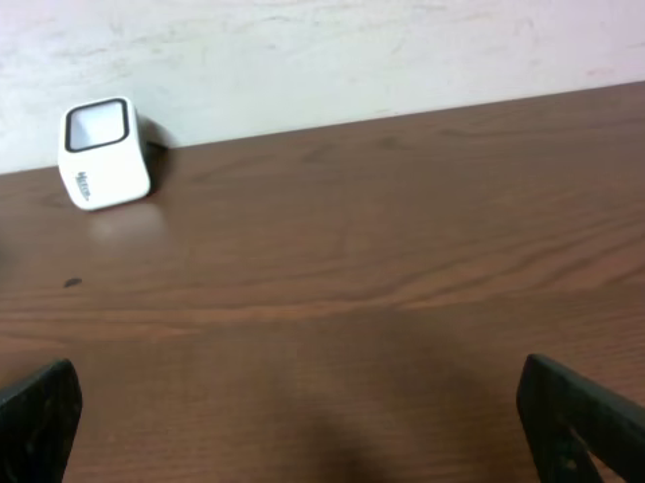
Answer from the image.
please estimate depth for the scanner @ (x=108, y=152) About 44.5 centimetres from the camera.
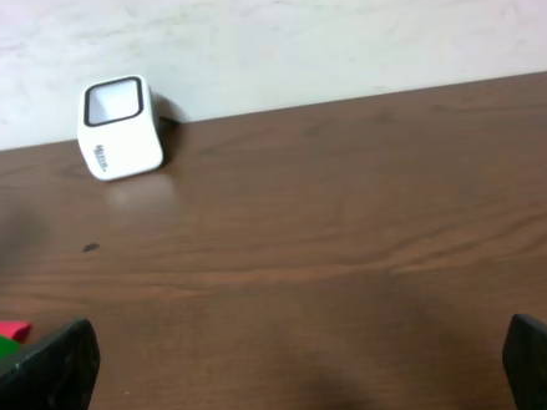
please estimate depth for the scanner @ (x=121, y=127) About 47.1 centimetres from the camera.
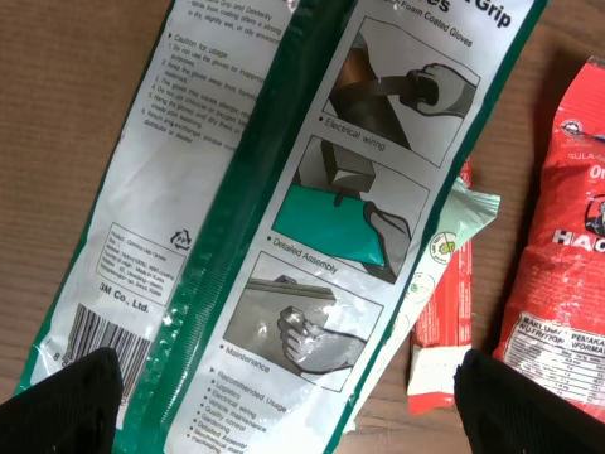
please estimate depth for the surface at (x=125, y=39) About 16.9 centimetres from the camera.
